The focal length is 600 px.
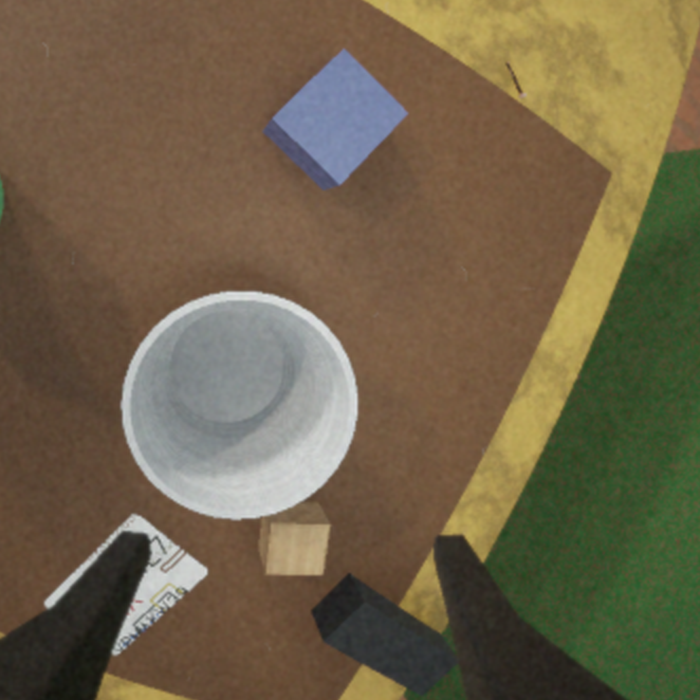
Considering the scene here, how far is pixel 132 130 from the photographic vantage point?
0.261 metres

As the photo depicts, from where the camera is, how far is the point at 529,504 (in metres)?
0.791

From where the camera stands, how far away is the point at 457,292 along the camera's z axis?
322 millimetres

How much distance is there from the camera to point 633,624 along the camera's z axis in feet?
1.798

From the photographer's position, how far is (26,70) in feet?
0.786

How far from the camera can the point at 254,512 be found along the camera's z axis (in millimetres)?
228

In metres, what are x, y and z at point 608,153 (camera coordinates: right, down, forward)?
(0.162, -0.121, 0.334)

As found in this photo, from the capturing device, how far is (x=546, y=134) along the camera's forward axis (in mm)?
320

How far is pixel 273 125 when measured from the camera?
0.254 m

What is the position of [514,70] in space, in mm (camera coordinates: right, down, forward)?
(96, -160, 308)
